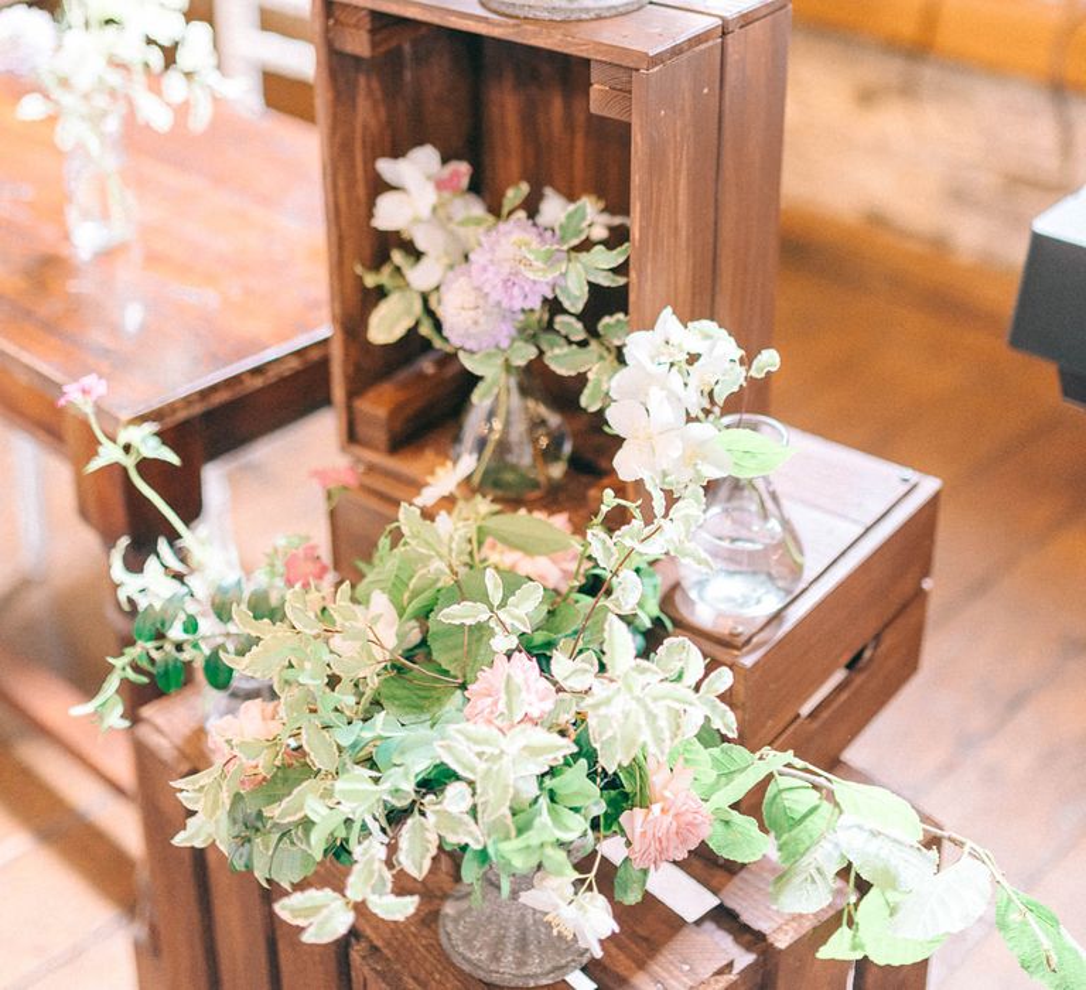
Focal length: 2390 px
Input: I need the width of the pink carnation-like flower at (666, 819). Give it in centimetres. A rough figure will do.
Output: Looks like 6 cm.
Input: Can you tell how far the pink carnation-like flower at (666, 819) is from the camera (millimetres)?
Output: The depth is 1248 mm.
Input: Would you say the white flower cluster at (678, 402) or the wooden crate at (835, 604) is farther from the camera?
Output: The wooden crate is farther.
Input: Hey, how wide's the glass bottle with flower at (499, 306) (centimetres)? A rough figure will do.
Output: It measures about 18 cm.
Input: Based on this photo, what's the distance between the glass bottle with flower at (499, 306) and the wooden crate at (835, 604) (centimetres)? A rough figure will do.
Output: Somewhere around 29 cm.
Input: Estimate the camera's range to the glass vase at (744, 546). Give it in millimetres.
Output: The camera is 1514 mm from the glass vase at (744, 546).
